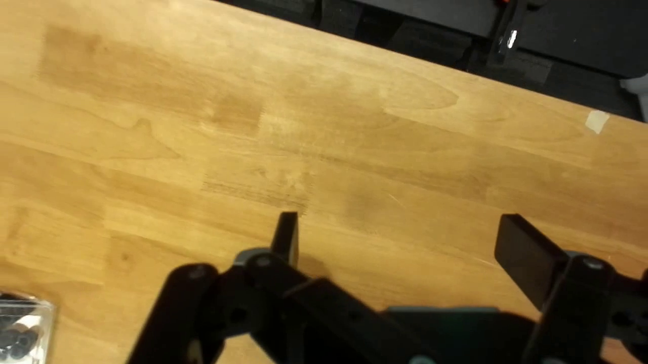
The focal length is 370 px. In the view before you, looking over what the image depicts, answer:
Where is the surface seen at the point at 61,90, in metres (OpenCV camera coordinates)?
(-0.324, -0.115, 0.456)

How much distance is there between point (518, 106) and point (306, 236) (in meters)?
0.312

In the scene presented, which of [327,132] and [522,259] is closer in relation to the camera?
[522,259]

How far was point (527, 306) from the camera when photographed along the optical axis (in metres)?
0.495

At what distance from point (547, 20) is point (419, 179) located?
62.3cm

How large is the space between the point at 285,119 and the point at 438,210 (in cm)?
22.6

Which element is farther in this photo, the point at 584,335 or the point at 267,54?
the point at 267,54

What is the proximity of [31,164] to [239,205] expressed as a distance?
0.266m

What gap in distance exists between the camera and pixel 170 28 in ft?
1.464

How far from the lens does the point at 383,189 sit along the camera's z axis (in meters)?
0.474

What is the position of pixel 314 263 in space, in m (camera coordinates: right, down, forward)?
(-0.014, 0.104, 0.487)

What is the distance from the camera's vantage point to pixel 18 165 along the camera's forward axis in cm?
46.9

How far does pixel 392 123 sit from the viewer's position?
1.517ft

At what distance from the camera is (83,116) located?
46.0cm

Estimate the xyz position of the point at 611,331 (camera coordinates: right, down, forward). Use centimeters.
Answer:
(8.9, 4.6, 11.6)

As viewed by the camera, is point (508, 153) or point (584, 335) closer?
point (584, 335)

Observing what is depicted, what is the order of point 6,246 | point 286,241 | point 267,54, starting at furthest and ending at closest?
point 6,246, point 267,54, point 286,241

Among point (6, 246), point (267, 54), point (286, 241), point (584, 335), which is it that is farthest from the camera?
point (6, 246)

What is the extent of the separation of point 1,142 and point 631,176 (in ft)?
2.603

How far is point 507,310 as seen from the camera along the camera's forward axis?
1.625 feet

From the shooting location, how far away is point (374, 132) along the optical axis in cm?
46.4

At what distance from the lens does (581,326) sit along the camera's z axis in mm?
81

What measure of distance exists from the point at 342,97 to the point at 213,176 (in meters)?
0.190
